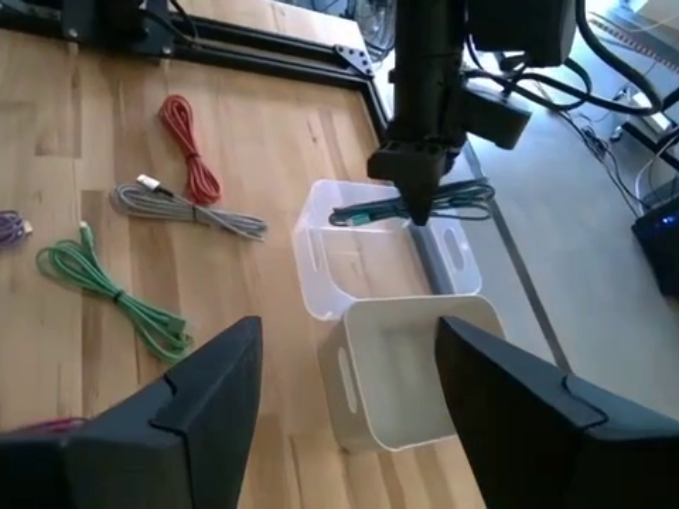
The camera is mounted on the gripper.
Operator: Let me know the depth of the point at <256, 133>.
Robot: 0.60 m.
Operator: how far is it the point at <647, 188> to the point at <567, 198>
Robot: 0.78 m.
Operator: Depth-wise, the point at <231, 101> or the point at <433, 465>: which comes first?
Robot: The point at <433, 465>.
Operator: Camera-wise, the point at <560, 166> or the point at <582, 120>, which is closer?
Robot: The point at <560, 166>.
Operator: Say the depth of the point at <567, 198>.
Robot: 2.54 m.
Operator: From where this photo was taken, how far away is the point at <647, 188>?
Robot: 2.93 m.
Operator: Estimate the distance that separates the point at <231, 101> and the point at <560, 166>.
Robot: 2.51 m.
